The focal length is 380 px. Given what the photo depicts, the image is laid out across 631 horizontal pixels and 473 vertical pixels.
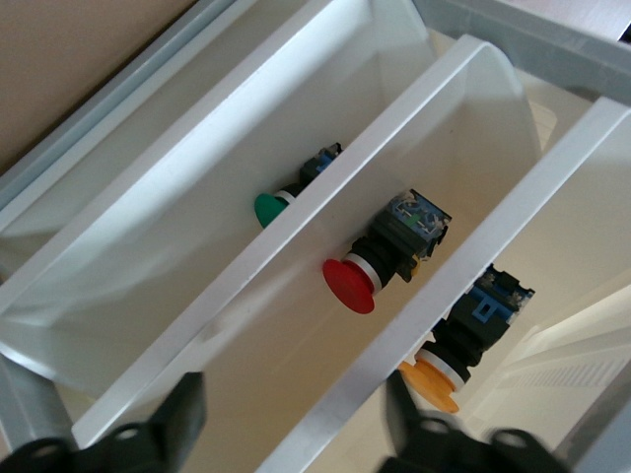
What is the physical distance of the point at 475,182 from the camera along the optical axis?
277 mm

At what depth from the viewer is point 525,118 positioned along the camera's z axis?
203mm

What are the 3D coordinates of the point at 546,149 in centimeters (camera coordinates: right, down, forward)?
(12.9, -5.2, 21.4)

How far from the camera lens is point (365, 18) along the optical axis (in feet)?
0.725

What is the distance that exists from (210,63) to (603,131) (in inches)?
8.14

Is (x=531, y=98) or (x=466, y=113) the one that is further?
(x=466, y=113)

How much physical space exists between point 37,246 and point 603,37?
1.007ft

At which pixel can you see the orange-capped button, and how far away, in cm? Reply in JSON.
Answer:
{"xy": [433, 375], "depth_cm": 21.2}

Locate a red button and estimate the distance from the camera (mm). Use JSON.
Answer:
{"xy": [349, 286], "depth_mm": 239}

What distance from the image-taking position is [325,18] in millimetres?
205

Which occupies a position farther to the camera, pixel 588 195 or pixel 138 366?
pixel 588 195

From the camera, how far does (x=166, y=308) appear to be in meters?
0.249

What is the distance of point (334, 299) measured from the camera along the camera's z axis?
0.962 feet

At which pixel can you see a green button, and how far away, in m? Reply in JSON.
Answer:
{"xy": [268, 209], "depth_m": 0.262}

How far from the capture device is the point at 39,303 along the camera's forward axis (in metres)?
0.188

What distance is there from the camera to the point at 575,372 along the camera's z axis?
0.194 m

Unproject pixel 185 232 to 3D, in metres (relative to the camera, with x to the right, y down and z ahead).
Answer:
(-0.081, -0.005, 0.232)

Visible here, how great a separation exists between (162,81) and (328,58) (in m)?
0.100

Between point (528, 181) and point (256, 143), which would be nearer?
point (528, 181)

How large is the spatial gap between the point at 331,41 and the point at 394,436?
20.3 cm
